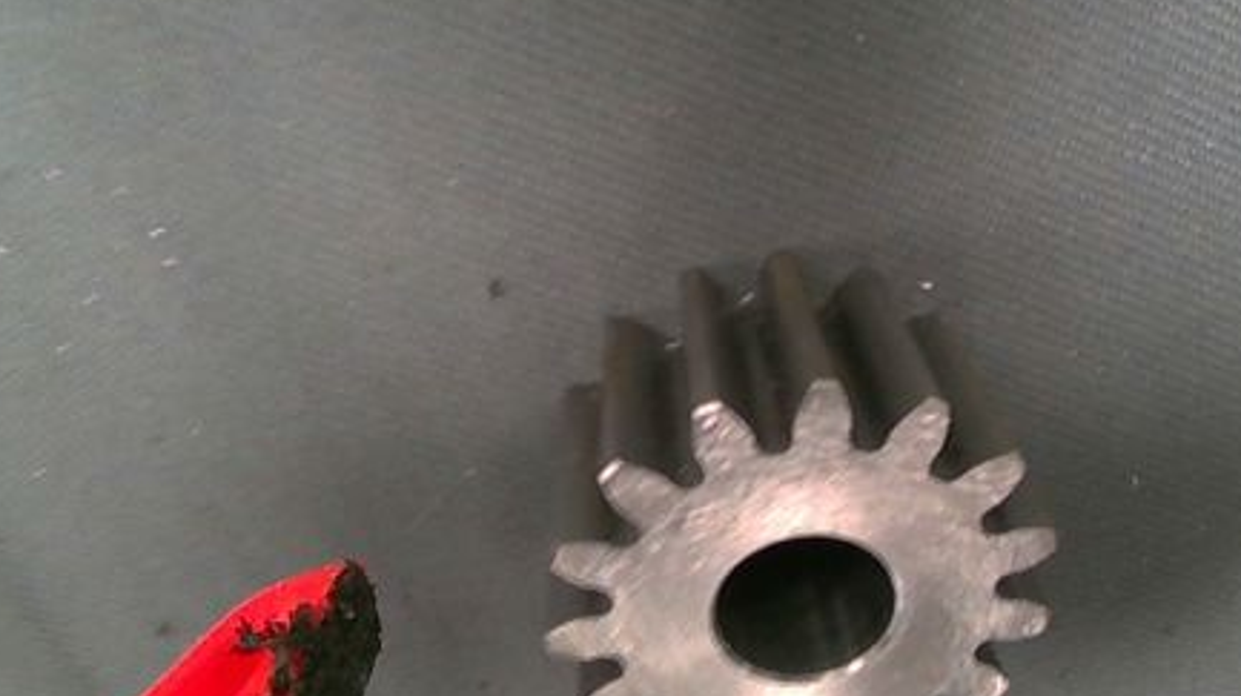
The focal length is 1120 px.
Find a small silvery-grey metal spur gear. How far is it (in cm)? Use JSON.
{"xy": [749, 631], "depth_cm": 9.5}
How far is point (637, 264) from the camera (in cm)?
10.1
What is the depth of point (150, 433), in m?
0.10
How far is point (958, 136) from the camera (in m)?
0.10
